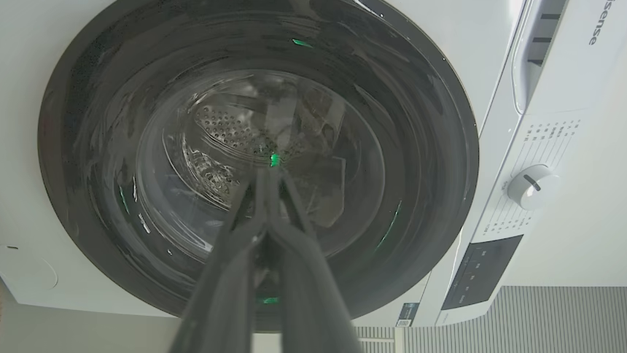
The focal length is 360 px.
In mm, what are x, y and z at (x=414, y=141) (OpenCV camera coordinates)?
(109, -39, 404)

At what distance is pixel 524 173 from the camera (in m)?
0.482

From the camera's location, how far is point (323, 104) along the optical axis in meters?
0.413

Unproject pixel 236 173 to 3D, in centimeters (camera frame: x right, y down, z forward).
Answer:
(-10.8, -0.5, 49.7)

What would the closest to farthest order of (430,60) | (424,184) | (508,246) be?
1. (430,60)
2. (424,184)
3. (508,246)

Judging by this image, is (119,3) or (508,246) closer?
(119,3)

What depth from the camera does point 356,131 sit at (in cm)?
41.7

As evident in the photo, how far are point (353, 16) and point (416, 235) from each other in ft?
0.926

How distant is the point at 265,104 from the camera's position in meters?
0.435

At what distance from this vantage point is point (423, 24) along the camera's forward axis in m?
0.349

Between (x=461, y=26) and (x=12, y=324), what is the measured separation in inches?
33.56

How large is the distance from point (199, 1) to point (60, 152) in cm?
24.2

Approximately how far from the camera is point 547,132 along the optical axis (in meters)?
0.458

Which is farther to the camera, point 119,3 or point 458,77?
point 458,77

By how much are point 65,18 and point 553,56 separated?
51.6 centimetres

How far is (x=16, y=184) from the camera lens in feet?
1.458

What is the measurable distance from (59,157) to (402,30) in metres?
0.390

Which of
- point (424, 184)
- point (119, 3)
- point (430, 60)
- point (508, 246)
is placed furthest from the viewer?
point (508, 246)

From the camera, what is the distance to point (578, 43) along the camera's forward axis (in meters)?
0.396

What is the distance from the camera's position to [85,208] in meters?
0.414

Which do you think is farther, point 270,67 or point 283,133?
point 283,133

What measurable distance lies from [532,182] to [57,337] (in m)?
0.932

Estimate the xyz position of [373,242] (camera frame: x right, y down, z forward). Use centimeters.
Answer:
(7.7, 8.5, 48.1)
